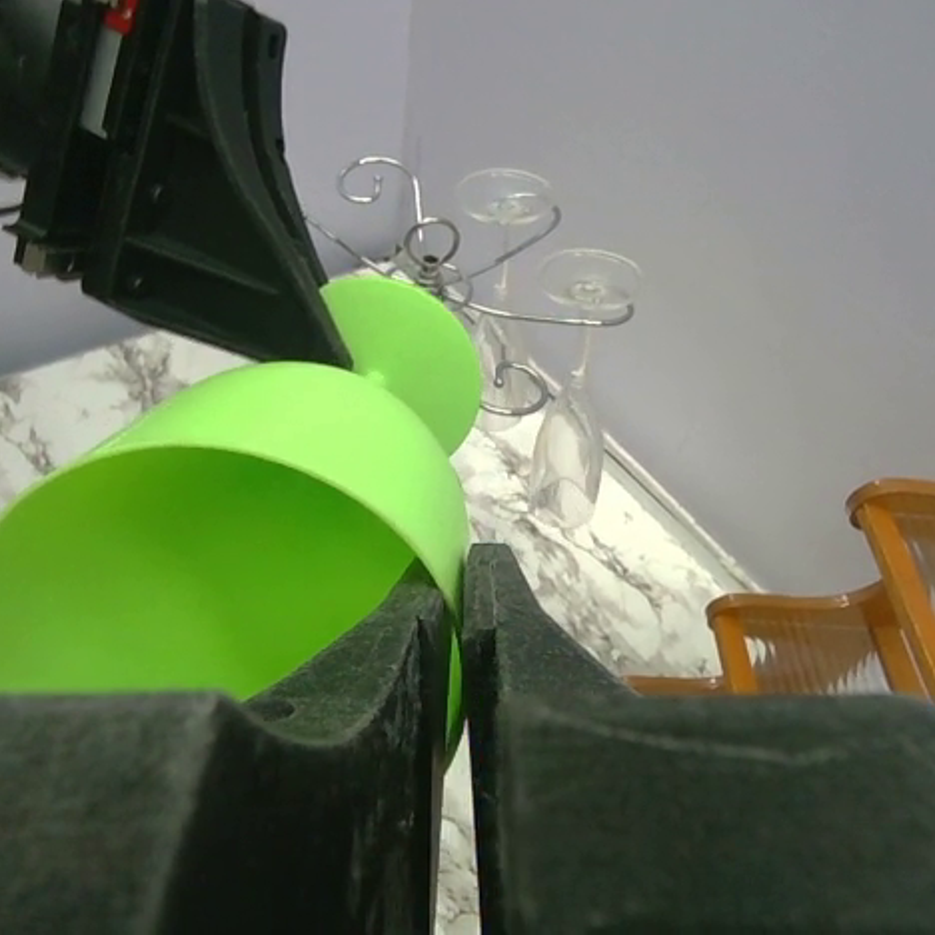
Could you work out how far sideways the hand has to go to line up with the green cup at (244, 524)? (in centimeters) Roughly 5.0 centimeters to the left.
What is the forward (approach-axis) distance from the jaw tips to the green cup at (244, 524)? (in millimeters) Something like 21 millimeters.
